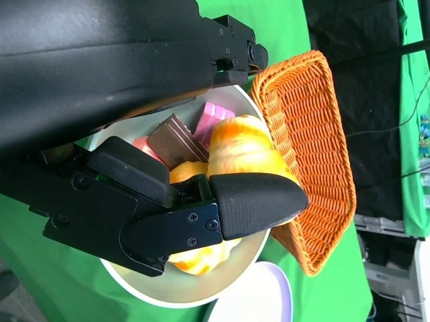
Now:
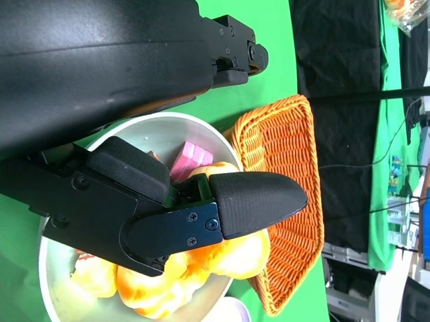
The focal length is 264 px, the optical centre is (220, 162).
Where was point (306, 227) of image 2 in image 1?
[336, 189]
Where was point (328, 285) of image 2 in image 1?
[364, 260]
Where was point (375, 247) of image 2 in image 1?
[410, 213]
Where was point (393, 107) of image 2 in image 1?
[416, 63]
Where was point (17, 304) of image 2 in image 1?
[68, 268]
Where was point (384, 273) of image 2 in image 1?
[423, 239]
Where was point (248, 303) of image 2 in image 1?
[285, 270]
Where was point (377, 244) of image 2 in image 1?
[413, 210]
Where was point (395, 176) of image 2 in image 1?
[425, 137]
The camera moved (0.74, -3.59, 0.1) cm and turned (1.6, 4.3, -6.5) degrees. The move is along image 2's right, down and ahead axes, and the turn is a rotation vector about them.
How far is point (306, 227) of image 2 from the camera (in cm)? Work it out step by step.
In image 1: (336, 189)
Lens distortion: small
With the camera's turn undone = (336, 189) rotated by (-1.6, -4.3, 6.5) degrees = (309, 207)
Parallax in y = 207 − 227 = -20 px
Pixels from centre = 207 − 162 = 45 px
Depth = (focal length × move down − pixels from centre × move ahead) / parallax = (264 × (-3.59) − 45 × 0.1) / (-20) = (-947.76 − 4.5) / (-20) = -952.26 / (-20) = 47.6 cm
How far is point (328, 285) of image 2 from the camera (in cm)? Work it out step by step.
In image 1: (364, 260)
Lens distortion: small
With the camera's turn undone = (364, 260) rotated by (-1.6, -4.3, 6.5) degrees = (329, 279)
Parallax in y = 279 − 285 = -6 px, too small to triangulate
Estimated depth ≈ 155.4 cm
